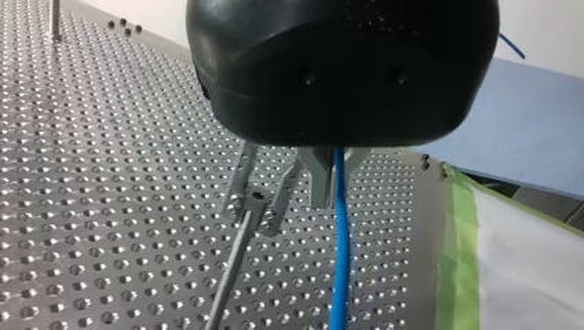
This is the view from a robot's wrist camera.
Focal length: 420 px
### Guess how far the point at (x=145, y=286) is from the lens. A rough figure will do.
292 mm from the camera.

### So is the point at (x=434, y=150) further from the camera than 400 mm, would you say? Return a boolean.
true

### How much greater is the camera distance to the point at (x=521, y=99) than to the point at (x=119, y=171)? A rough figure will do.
464 mm, approximately.

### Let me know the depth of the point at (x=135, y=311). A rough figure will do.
About 274 mm from the camera.

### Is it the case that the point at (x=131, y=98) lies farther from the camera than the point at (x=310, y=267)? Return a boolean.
true

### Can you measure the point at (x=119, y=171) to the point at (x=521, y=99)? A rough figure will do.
They're about 784 mm apart.

